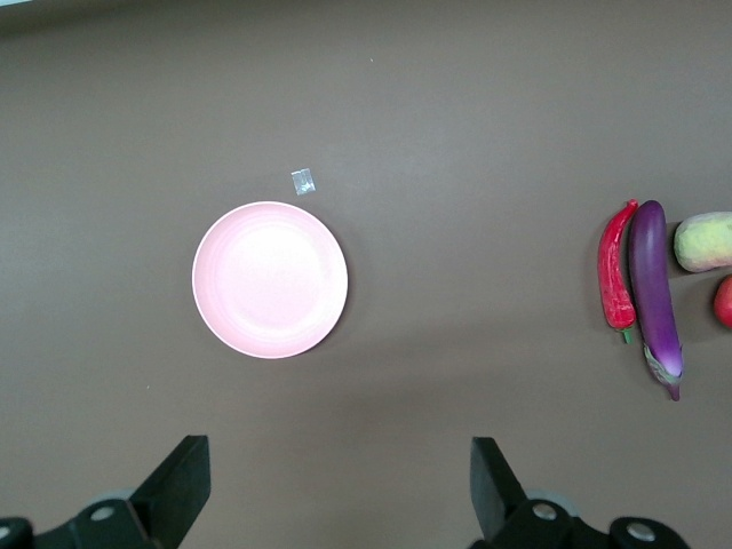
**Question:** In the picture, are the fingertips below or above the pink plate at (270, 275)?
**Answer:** below

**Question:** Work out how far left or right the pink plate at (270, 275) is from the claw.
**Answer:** 117 mm left

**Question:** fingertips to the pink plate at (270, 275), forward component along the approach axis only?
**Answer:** roughly 408 mm

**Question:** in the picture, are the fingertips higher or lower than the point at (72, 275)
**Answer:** lower

